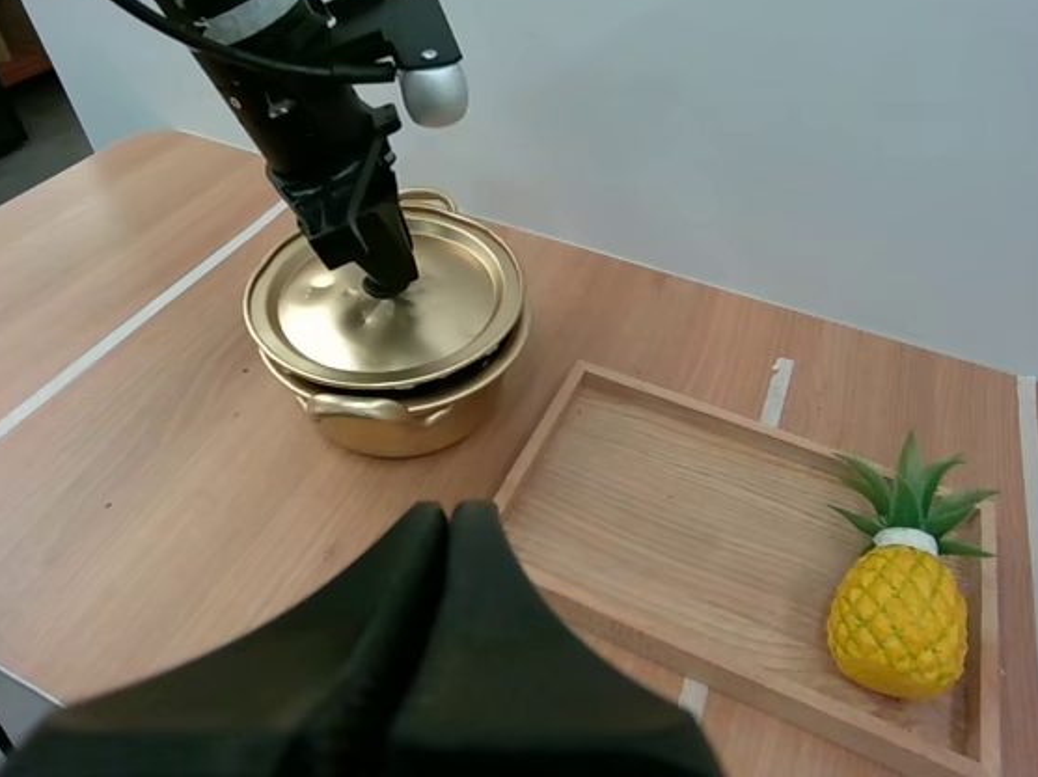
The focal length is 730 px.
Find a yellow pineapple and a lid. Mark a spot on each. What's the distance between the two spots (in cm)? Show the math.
Yellow pineapple: pixel (899, 610), depth ≈ 32.2 cm
Lid: pixel (340, 338), depth ≈ 41.8 cm
Gap in the image plane ≈ 30.2 cm
Depth gap = 41.8 - 32.2 = 9.6 cm
Distance = √(gap in the image plane² + depth gap²) = √(30.2² + 9.6²) = 31.7 cm
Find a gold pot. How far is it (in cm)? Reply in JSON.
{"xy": [420, 423], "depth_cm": 40.0}
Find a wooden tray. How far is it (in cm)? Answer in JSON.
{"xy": [671, 524], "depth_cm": 41.6}
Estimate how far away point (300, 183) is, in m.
0.354
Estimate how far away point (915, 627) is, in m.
0.316
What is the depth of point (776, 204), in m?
0.521
